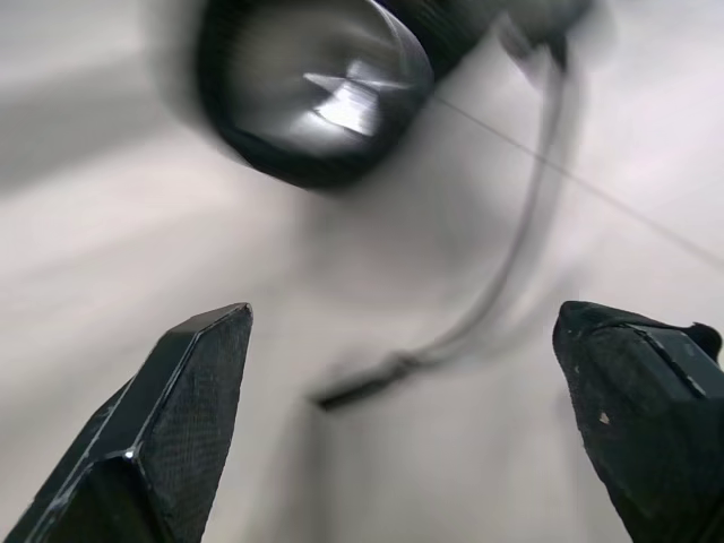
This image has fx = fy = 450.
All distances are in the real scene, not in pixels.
The Euclidean distance from the spot at (290, 465) to the spot at (660, 412) measures 8.8 cm.
Along the camera's viewing axis, the spot at (192, 368) is 7.1 cm out.
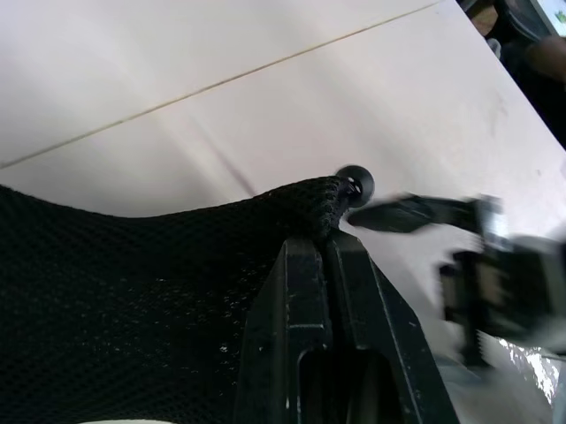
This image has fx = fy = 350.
The Euclidean distance from the spot at (461, 212) to the spot at (512, 309) measures 5.6 cm.
Along the camera's viewing axis, the spot at (512, 309) is 17.5 cm out.
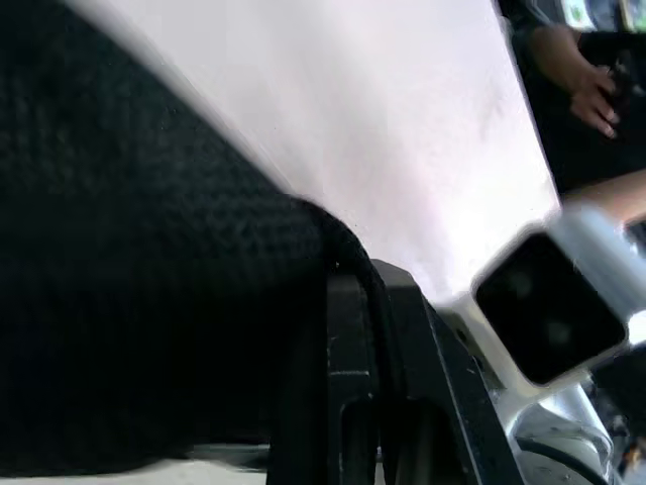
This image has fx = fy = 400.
The Euclidean distance from the spot at (489, 46) to the spot at (414, 85) measures 22.0 cm.
Along the camera's viewing axis, the spot at (545, 438) is 20.2 cm out.
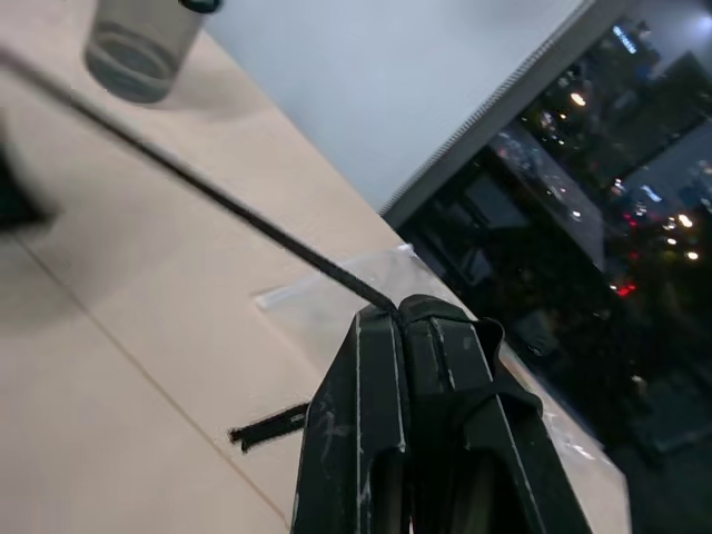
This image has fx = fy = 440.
The Euclidean distance from the spot at (414, 346) to the spot at (209, 132) measures 47.3 cm.
Along the camera's viewing axis, the spot at (414, 346) is 7.3 cm out.
